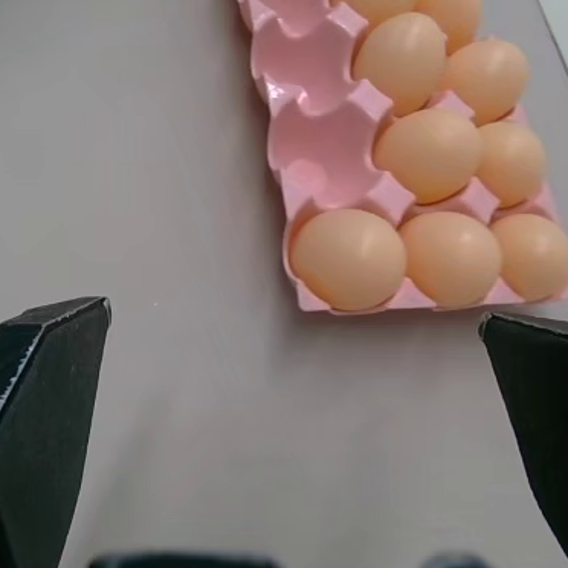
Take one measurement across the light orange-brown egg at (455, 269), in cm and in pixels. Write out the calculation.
Real size: about 3.7 cm
Edge pixels: (445, 213), (462, 306)
Size in pixels = sqrt((462 - 445)^2 + (306 - 213)^2) = 95 px
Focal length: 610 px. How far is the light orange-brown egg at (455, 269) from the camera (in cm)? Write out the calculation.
Distance = focal length * real size / size in pixels = 610 * 3.7 / 95 = 23.8 cm
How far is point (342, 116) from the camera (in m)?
0.252
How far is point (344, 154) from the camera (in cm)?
25.4
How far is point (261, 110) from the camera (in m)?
0.277
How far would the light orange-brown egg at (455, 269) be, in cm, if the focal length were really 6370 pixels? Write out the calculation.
Distance = focal length * real size / size in pixels = 6370 * 3.7 / 95 = 248.1 cm
